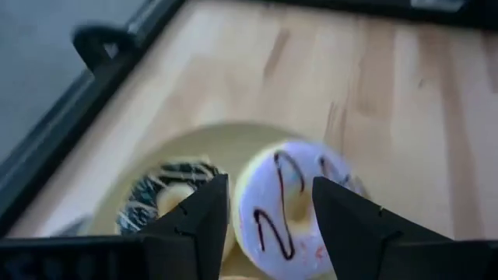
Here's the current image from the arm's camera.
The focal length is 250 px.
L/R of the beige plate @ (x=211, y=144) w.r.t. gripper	Left.
